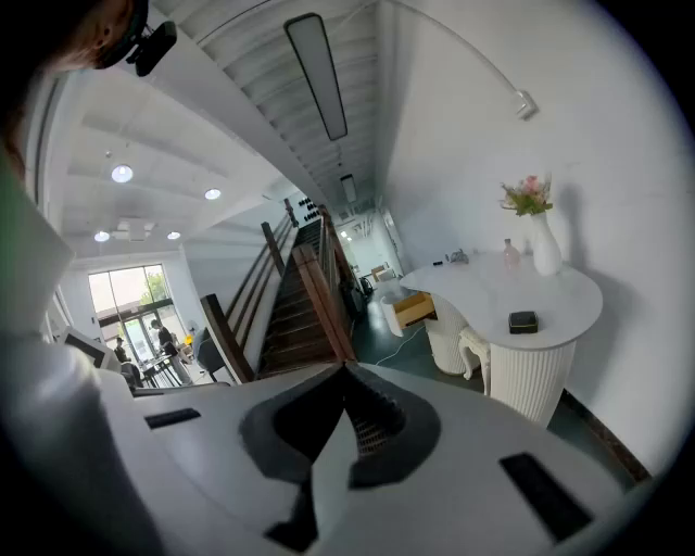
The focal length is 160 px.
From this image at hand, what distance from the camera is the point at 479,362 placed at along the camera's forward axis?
2.897ft

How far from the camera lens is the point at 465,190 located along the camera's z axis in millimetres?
852

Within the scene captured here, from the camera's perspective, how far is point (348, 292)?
266.7 centimetres

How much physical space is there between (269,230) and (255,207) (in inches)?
29.02

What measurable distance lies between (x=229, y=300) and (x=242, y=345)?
2.071ft

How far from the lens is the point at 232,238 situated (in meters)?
2.405

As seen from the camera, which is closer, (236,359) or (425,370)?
(425,370)

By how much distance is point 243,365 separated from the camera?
1.715m

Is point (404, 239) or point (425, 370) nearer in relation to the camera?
point (425, 370)

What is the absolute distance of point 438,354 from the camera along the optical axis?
103.7 centimetres

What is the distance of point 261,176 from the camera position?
16.264 ft

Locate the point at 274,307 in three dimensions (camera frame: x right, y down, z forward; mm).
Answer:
(-1266, 461, 2735)

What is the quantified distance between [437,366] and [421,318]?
53.1 cm

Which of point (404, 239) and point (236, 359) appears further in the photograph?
point (404, 239)

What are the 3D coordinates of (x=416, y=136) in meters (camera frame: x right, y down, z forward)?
(0.579, -1.203, 1.035)

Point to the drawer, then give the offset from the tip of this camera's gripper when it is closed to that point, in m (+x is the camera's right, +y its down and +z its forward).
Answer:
(413, 308), offset (0.412, 0.113, 0.841)

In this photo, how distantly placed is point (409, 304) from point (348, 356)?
2.387 ft

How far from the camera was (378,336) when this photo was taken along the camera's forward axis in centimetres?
204.0
